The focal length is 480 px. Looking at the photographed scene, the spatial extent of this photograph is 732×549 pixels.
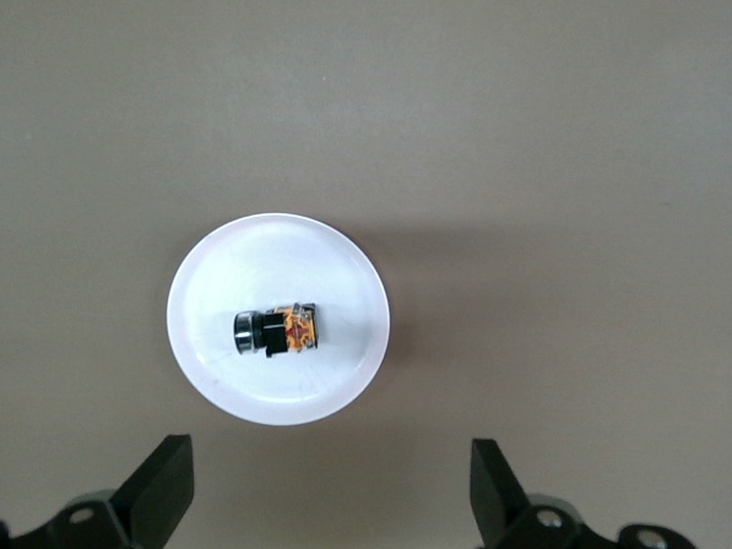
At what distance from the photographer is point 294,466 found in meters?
0.44

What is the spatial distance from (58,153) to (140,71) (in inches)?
3.73

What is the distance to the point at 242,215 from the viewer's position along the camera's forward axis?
0.39 m

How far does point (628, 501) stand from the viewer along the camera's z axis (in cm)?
44.9

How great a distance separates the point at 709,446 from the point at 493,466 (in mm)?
440

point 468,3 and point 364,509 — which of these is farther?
point 364,509

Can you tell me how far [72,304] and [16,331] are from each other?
5.6cm

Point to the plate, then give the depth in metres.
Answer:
[327, 261], 0.402 metres

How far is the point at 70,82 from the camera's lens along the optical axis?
1.212ft

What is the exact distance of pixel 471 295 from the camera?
0.41m

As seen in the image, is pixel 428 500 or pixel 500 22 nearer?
pixel 500 22

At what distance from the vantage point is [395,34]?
36.8 centimetres

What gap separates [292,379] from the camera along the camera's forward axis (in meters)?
0.42

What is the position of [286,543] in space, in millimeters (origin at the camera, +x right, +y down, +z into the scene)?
(-76, 258, 451)

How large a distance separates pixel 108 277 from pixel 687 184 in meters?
0.50

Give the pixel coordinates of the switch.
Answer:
(278, 331)

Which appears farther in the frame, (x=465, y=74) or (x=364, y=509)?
(x=364, y=509)

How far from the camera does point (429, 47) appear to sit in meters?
0.37

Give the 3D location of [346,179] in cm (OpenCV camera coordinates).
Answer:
(-1.6, -7.8, 39.0)
